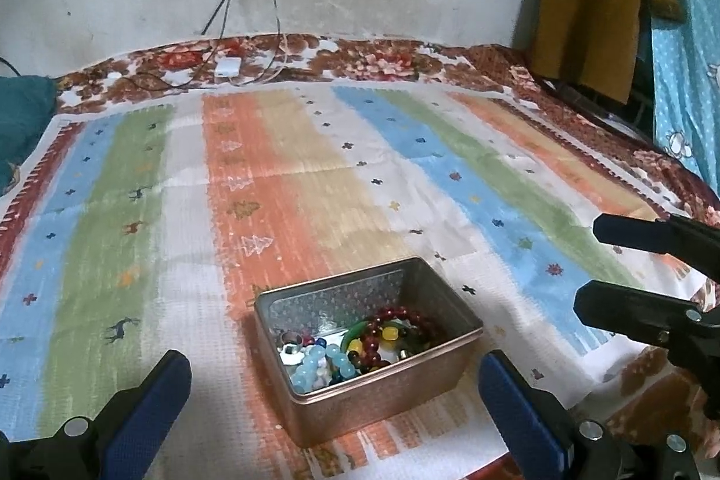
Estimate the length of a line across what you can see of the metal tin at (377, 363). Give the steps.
True span ~ 11.2 cm
Edge pixels: (353, 272), (392, 415)
Span in pixels = sqrt((392 - 353)**2 + (415 - 272)**2) = 148 px
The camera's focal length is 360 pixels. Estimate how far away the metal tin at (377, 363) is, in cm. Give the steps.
Depth = focal length * true span / span in pixels = 360 * 11.2 / 148 = 27.2 cm
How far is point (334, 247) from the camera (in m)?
0.392
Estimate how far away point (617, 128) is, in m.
0.876
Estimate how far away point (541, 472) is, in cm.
6.2
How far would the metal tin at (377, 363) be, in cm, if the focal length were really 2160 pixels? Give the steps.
Depth = focal length * true span / span in pixels = 2160 * 11.2 / 148 = 163.5 cm
